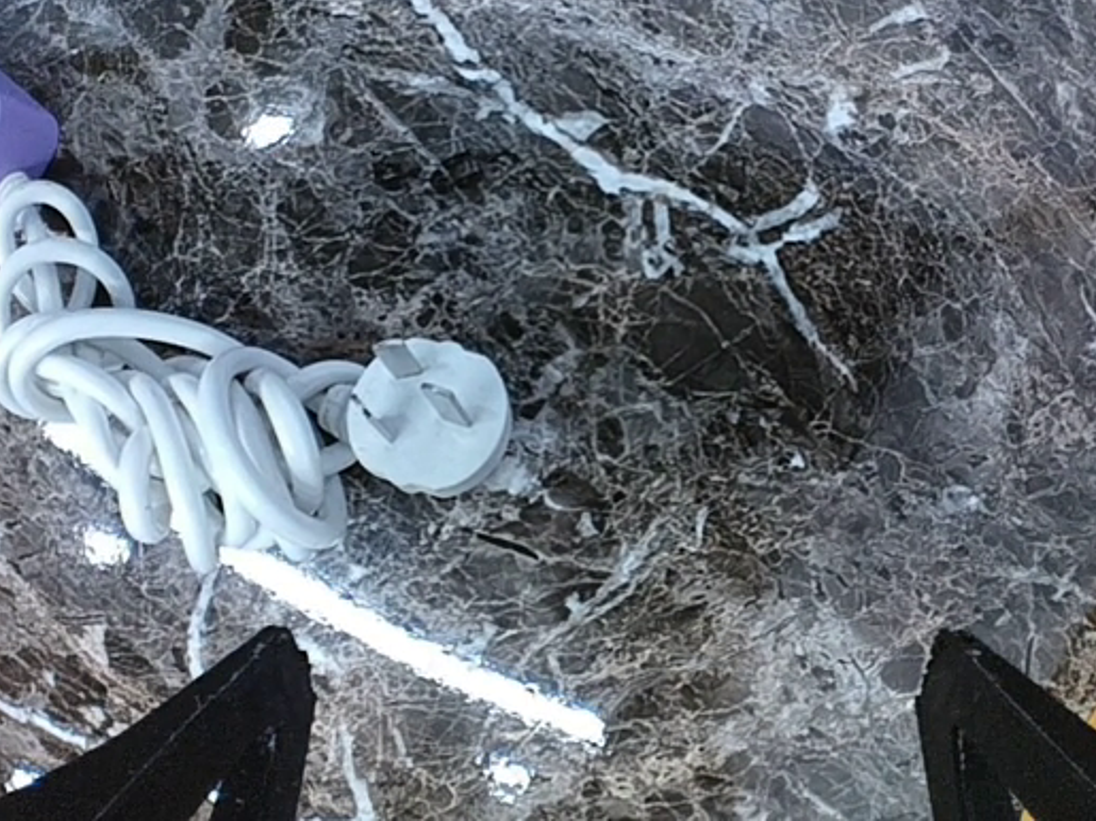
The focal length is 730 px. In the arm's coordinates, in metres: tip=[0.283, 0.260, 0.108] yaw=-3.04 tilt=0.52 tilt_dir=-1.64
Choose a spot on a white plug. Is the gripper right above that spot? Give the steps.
White plug: at (426, 411)
Where the gripper would land: (584, 530)
Gap right in the image ≈ -0.034 m
Gap up in the image ≈ 0.036 m
Image right, in the arm's axes = (cos(yaw), sin(yaw)) = (cos(-3.04), sin(-3.04)) = (-0.995, -0.101)
Image up, in the arm's axes = (-sin(yaw), cos(yaw)) = (0.101, -0.995)
Move = gap right × image right + gap up × image up = -0.034 × (-0.995, -0.101) + 0.036 × (0.101, -0.995) = (0.037, -0.032) m
New position = tip + move = (0.283, 0.260) + (0.037, -0.032) = (0.320, 0.228) m
Length of the move = √(0.037² + (-0.032)²) = 0.049 m
Lined up (within 0.02 m)? 0.049 ≥ 0.02, so no
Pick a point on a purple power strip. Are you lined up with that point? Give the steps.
Purple power strip: at (5, 130)
Where the gripper would land: (584, 530)
Gap right in the image ≈ -0.170 m
Gap up in the image ≈ 0.109 m
Image right, in the arm's axes = (cos(yaw), sin(yaw)) = (cos(-3.04), sin(-3.04)) = (-0.995, -0.101)
Image up, in the arm's axes = (-sin(yaw), cos(yaw)) = (0.101, -0.995)
Move = gap right × image right + gap up × image up = -0.170 × (-0.995, -0.101) + 0.109 × (0.101, -0.995) = (0.180, -0.091) m
New position = tip + move = (0.283, 0.260) + (0.180, -0.091) = (0.463, 0.169) m
Length of the move = √(0.180² + (-0.091)²) = 0.202 m
Lined up (within 0.02 m)? 0.202 ≥ 0.02, so no
